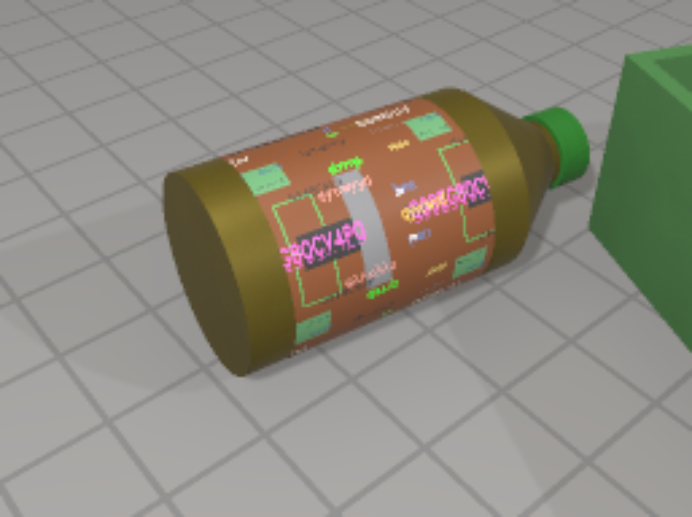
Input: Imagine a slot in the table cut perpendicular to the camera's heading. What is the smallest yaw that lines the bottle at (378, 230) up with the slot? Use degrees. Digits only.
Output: 30
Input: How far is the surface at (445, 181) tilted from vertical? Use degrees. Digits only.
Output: 46
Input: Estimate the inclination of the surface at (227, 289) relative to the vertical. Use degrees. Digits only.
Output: 1
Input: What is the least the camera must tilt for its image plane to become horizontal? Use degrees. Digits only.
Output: 48
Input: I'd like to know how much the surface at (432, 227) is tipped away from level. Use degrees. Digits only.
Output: 65
